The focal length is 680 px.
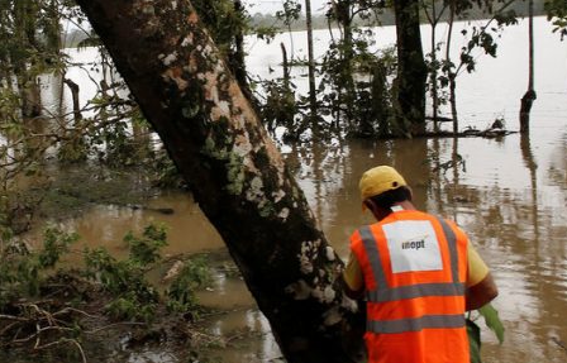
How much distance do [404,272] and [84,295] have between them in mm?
3554

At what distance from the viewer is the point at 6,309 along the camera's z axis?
17.7 ft

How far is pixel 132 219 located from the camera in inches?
355

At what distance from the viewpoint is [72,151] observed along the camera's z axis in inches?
221

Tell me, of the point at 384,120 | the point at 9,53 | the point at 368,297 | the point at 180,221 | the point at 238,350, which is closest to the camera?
the point at 368,297

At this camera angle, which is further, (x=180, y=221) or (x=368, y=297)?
(x=180, y=221)

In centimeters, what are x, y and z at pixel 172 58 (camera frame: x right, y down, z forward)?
(-50, -55, 300)

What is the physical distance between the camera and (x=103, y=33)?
9.58 feet

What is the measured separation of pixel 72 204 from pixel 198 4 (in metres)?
4.82

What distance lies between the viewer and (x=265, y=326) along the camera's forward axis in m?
5.51

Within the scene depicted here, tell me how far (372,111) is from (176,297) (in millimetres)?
9497

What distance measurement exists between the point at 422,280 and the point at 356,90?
37.6ft

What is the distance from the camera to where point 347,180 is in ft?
36.3

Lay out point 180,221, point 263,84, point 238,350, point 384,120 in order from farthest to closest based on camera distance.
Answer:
point 384,120 > point 263,84 > point 180,221 > point 238,350

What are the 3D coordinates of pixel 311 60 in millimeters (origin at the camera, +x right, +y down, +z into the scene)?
(538, -2523, 14315)

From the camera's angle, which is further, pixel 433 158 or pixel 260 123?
pixel 433 158

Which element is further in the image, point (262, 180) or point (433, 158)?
point (433, 158)

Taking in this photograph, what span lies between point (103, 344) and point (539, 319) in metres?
3.32

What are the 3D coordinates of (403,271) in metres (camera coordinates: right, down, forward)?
(0.48, 0.37, 3.12)

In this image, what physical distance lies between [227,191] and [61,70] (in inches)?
164

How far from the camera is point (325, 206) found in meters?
9.53

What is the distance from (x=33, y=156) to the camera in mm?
5640

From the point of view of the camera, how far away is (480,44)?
12270mm
